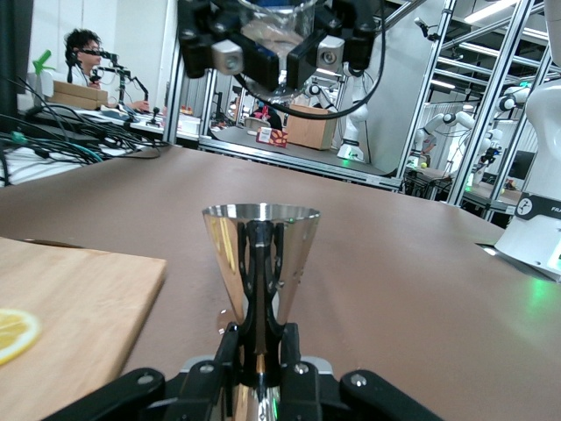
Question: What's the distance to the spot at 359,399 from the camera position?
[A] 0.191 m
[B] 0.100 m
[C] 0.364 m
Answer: [B] 0.100 m

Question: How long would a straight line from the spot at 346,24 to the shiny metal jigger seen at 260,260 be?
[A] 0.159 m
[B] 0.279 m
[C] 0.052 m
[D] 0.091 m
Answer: [B] 0.279 m

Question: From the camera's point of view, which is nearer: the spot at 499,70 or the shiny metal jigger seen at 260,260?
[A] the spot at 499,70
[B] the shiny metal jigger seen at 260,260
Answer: [B] the shiny metal jigger seen at 260,260

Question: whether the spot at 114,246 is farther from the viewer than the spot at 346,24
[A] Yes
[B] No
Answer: [A] Yes

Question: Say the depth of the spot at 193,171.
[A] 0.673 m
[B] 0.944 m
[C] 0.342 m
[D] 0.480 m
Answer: [B] 0.944 m

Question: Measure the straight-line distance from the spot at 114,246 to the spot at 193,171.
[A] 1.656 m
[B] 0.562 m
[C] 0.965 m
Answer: [B] 0.562 m

